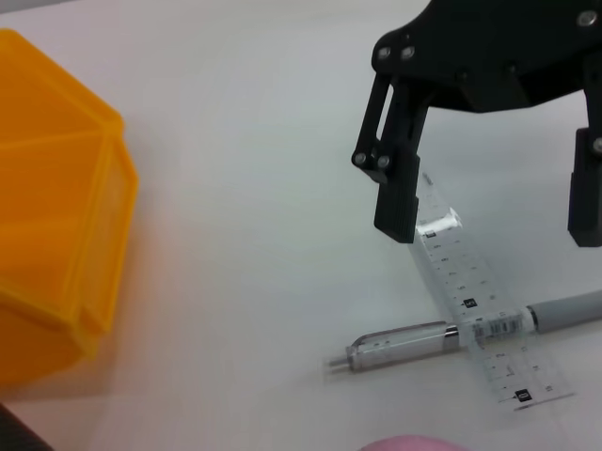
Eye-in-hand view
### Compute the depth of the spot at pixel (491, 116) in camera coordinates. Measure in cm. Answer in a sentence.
I'd say 37.1 cm.

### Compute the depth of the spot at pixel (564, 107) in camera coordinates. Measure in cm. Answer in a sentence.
I'd say 36.7 cm.

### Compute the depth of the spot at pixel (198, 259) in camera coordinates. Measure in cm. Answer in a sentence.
I'd say 32.3 cm.

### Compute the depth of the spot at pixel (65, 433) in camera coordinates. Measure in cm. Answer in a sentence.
I'd say 26.3 cm.

